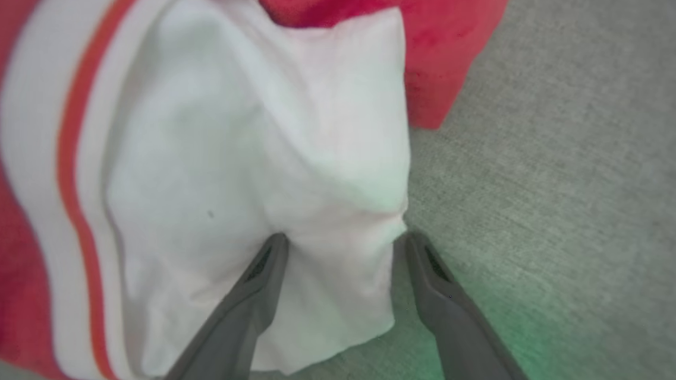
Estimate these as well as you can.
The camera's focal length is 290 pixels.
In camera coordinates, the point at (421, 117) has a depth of 3.9 inches.
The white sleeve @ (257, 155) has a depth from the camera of 3.8 inches.
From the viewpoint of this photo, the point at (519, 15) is 4.1 inches away.
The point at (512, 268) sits 3.6 inches from the camera.
